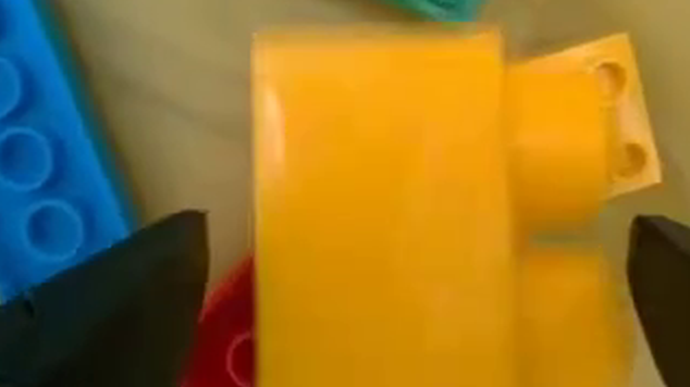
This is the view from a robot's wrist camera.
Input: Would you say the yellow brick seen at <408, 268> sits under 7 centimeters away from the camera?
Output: No
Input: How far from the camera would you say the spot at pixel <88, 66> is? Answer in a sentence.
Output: Looking through the camera, the spot at pixel <88, 66> is about 15.5 centimeters away.
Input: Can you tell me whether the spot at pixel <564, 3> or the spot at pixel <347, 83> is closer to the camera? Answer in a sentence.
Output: The spot at pixel <564, 3> and the spot at pixel <347, 83> differ in depth, and the closer of them is the spot at pixel <347, 83>.
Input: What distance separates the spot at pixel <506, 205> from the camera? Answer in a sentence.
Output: The spot at pixel <506, 205> lies at roughly 10.0 centimeters from the camera.
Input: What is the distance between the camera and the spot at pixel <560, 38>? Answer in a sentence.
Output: In this image, the depth of the spot at pixel <560, 38> is roughly 15.5 centimeters.
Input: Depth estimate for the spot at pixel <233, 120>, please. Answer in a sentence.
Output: From where the picture was taken, the spot at pixel <233, 120> is about 15.8 centimeters away.
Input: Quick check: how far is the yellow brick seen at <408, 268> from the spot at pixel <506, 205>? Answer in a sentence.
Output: The spot at pixel <506, 205> lies at a distance from the yellow brick seen at <408, 268> of about 1.6 centimeters.
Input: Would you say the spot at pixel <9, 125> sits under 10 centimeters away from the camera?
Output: No
